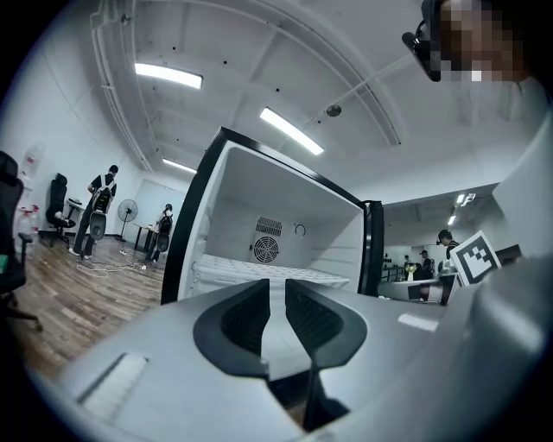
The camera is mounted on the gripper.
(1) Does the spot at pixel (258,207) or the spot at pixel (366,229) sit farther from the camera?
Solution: the spot at pixel (258,207)
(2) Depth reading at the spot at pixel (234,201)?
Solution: 0.356 metres
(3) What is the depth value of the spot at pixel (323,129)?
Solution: 2.052 metres
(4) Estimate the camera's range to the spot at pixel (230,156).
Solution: 0.197 metres
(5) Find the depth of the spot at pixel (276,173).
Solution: 0.234 metres
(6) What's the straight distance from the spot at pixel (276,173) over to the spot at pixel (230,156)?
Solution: 0.088 metres
